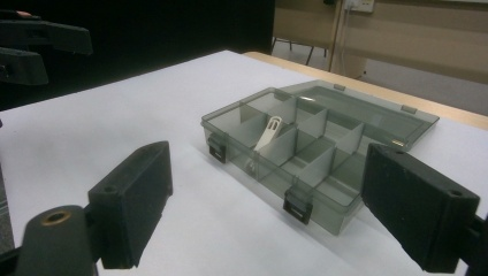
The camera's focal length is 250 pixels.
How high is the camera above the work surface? 197mm
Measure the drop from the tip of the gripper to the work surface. 126mm
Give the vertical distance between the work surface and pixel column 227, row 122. 19mm
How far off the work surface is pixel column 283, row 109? 34mm
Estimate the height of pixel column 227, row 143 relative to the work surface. 33mm
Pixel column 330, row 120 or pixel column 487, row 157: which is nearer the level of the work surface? Pixel column 487, row 157
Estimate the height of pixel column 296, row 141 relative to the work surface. 26mm
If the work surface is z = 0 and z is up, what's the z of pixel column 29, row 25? 152mm
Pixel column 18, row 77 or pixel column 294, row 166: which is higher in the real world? Pixel column 18, row 77
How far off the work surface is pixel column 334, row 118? 33mm
